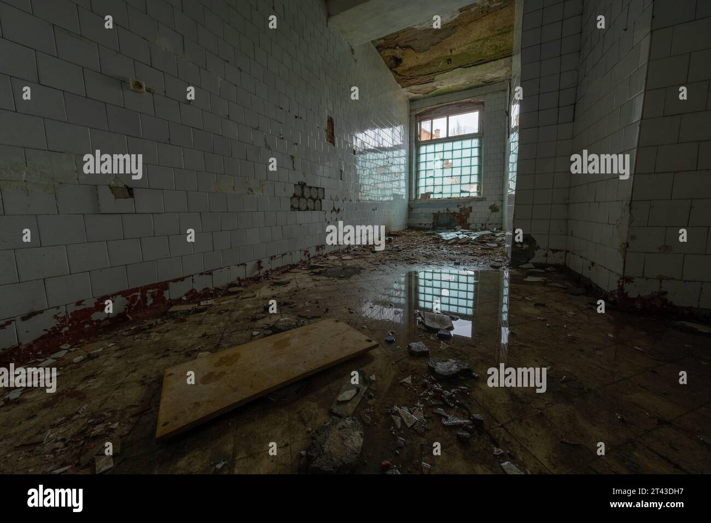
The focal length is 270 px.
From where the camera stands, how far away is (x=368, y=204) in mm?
6562

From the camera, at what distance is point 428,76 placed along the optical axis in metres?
7.91

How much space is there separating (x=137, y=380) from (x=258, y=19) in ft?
13.2

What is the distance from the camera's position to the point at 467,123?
9297 mm

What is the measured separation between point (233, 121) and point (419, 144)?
828cm

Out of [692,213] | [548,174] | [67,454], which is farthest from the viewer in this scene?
[548,174]

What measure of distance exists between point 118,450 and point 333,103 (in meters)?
5.35

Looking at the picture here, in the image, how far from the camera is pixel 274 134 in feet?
11.8

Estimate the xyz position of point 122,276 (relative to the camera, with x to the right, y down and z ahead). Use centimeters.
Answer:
(-186, 12, 219)

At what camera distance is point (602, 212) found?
2.67m

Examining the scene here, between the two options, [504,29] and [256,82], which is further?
[504,29]

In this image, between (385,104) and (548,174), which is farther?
(385,104)

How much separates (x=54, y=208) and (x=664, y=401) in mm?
3558

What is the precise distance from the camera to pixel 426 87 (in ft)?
28.3

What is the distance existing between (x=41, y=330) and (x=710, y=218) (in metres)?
4.69

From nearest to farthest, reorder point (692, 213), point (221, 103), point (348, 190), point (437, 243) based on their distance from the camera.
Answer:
point (692, 213) < point (221, 103) < point (348, 190) < point (437, 243)

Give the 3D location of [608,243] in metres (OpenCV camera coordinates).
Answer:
(2.33, -0.16, 2.52)

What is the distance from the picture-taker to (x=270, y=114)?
3539 millimetres

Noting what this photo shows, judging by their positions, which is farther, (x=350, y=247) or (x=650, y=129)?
(x=350, y=247)

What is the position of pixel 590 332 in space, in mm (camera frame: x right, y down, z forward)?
(1618, 492, 1891)

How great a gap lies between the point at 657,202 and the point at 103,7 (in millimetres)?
4438

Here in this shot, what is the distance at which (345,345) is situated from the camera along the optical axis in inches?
64.5

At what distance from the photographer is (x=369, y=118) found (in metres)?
6.52
